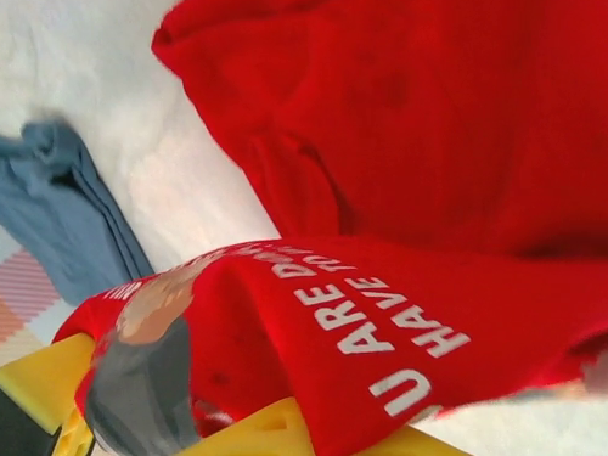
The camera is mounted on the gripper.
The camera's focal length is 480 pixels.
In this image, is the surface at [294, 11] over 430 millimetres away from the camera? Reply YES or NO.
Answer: NO.
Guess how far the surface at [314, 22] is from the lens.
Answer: 214 millimetres.
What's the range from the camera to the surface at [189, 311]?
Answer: 115 millimetres.
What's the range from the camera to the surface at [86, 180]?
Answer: 421 millimetres.
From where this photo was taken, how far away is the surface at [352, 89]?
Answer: 225 millimetres.
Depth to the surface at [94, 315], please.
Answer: 192 millimetres.
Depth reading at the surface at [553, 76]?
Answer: 174 millimetres.
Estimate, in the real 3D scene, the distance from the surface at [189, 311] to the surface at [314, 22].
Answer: 152 millimetres.
